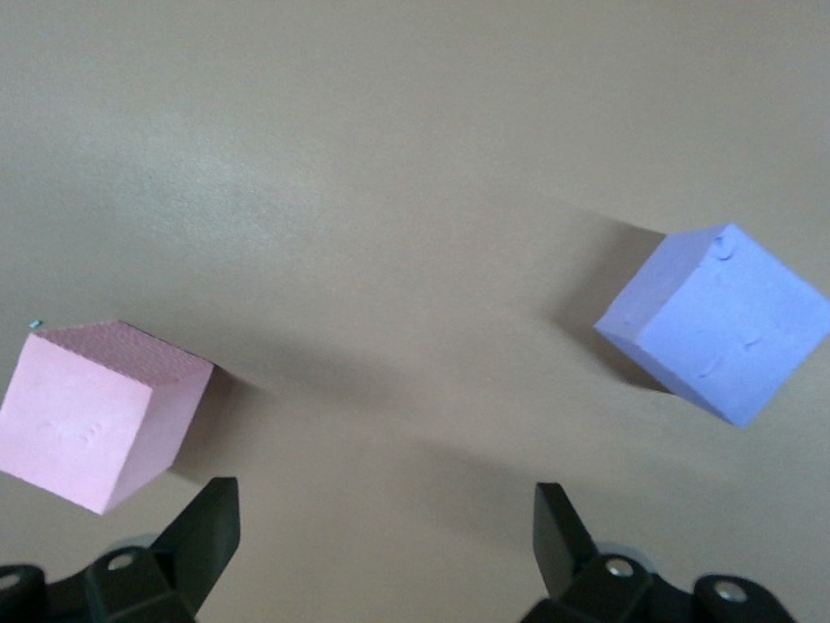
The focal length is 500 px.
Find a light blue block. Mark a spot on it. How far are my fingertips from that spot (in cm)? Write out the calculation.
Where the fingertips would meet: pixel (387, 507), depth ~ 16.4 cm
Light blue block: pixel (719, 321), depth ~ 20.3 cm
Forward = object depth - fingertip depth = 20.3 - 16.4 = 3.9 cm
Right of the fingertips ~ 13.2 cm
Down from the fingertips ~ -6.1 cm
Total distance = sqrt(forward**2 + right**2 + down**2) = sqrt(3.9**2 + 13.2**2 + (-6.1)**2) = 15.1 cm
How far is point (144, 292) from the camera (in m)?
0.272
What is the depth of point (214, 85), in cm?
26.2
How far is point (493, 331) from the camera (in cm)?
26.6
